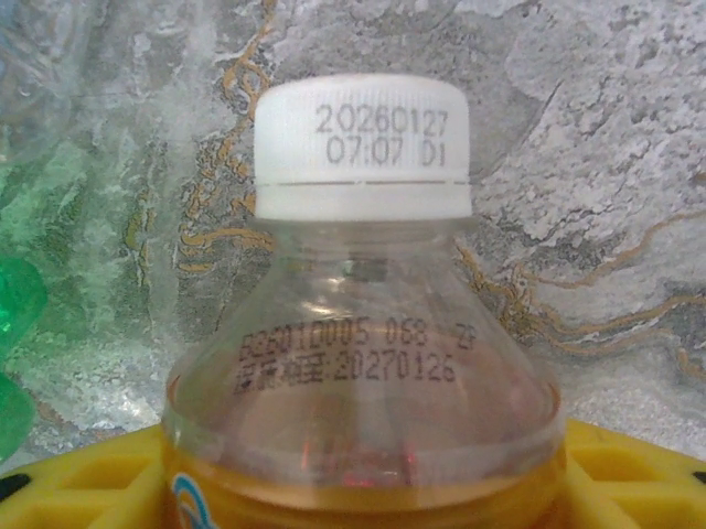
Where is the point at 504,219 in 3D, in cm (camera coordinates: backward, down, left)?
(-9.1, -1.0, -3.2)

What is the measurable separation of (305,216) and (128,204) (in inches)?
1.85

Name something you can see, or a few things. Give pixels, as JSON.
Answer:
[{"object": "white-capped bottle", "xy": [359, 331]}]

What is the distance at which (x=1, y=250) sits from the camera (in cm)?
9.4

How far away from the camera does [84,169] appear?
9.1cm

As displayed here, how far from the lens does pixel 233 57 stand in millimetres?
86

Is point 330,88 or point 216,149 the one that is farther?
point 216,149

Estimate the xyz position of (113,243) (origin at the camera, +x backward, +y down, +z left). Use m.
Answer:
(-0.093, -0.005, 0.053)

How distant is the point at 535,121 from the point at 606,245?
31 millimetres

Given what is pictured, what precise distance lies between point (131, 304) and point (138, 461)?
0.038 metres

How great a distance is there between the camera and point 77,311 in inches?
3.79

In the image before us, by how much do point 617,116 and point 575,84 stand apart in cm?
1.1

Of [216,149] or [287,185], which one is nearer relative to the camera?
[287,185]

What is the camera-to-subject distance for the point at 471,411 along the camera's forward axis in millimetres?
60

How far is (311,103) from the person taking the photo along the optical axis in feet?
0.211

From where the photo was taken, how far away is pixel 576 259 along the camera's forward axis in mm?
92

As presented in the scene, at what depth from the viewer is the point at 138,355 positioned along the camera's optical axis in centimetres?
9.8
